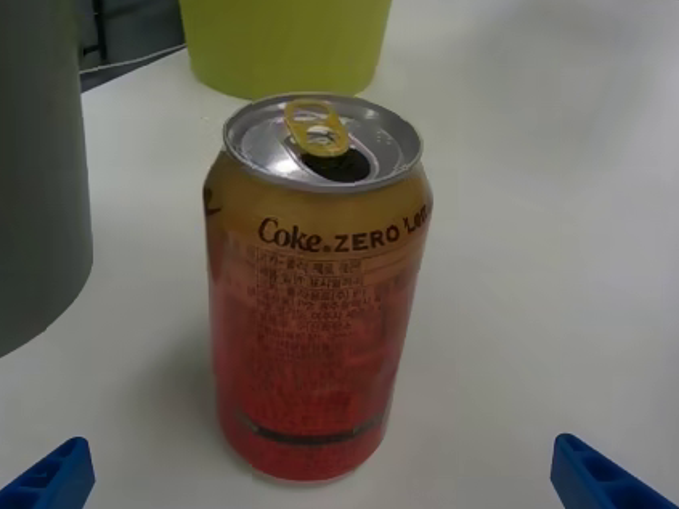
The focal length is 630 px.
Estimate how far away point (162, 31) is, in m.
2.771
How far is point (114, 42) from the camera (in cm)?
263.7
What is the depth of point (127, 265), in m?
0.325
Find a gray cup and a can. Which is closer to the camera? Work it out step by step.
Gray cup: at (8, 63), depth ≈ 21.2 cm
Can: at (315, 286), depth ≈ 16.8 cm
Compare the depths: 16.8 < 21.2
Closer to the camera: can
